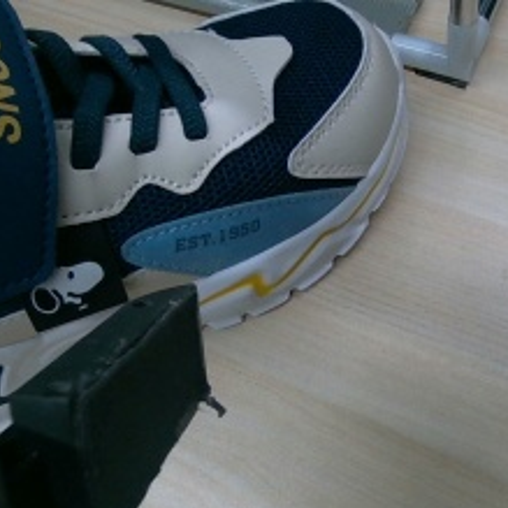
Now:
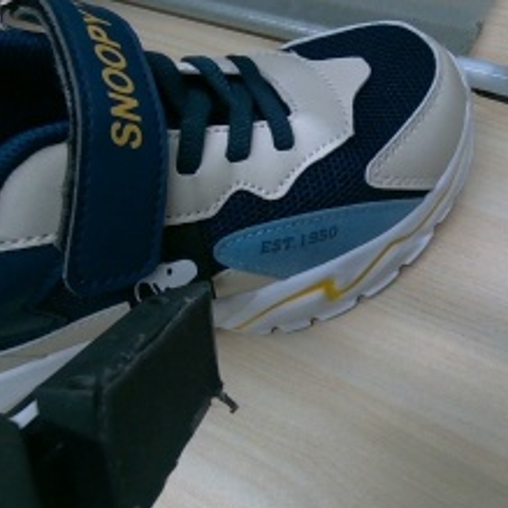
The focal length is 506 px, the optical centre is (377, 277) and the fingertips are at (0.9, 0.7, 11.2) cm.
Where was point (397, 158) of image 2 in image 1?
[323, 146]
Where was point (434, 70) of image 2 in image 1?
[361, 50]
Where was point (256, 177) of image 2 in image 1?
[165, 170]
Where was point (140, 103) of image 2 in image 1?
[17, 91]
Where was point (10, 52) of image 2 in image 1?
out of view
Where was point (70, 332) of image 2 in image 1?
out of view
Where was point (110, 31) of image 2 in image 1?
out of view
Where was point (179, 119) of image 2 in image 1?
[74, 107]
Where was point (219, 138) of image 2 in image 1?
[120, 127]
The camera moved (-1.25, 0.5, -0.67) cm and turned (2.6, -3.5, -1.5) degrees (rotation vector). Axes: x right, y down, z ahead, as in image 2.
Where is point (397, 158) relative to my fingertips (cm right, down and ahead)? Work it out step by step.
In image 1: (323, 146)
Lens distortion: small
With the camera's turn undone = (323, 146) rotated by (-2.6, 3.5, 1.5) degrees = (358, 170)
Parallax in x = 358 - 397 = -39 px
Pixels from centre = 358 - 377 = -19 px
Depth = (focal length * move right - pixels from centre * move ahead) / parallax = (506 * (-1.25) - (-19) * (-0.67)) / (-39) = (-632.5 - 12.73) / (-39) = -645.23 / (-39) = 16.5 cm
Right of the camera = (x - centre x) * depth / focal length = (397 - 377) * 16.5 / 506 = 0.7 cm
Down from the camera = (y - centre y) * depth / focal length = (158 - 277) * 16.5 / 506 = -3.9 cm
From the fingertips = (right, down, depth) - fingertips = (0.7, -3.9, 16.5) - (0.9, 0.7, 11.2) = (-0.2, -4.6, 5.3) cm
Would the fingertips close on that exact spot? no
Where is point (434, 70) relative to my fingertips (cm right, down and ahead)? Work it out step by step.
In image 1: (361, 50)
Lens distortion: small
With the camera's turn undone = (361, 50) rotated by (-2.6, 3.5, 1.5) degrees = (397, 77)
Parallax in x = 397 - 434 = -37 px
Pixels from centre = 397 - 377 = 20 px
Depth = (focal length * move right - pixels from centre * move ahead) / parallax = (506 * (-1.25) - 20 * (-0.67)) / (-37) = (-632.5 - (-13.4)) / (-37) = -619.1 / (-37) = 16.7 cm
Right of the camera = (x - centre x) * depth / focal length = (434 - 377) * 16.7 / 506 = 1.9 cm
Down from the camera = (y - centre y) * depth / focal length = (70 - 277) * 16.7 / 506 = -6.8 cm
From the fingertips = (right, down, depth) - fingertips = (1.9, -6.8, 16.7) - (0.9, 0.7, 11.2) = (1.0, -7.5, 5.5) cm
Would the fingertips close on that exact spot? no
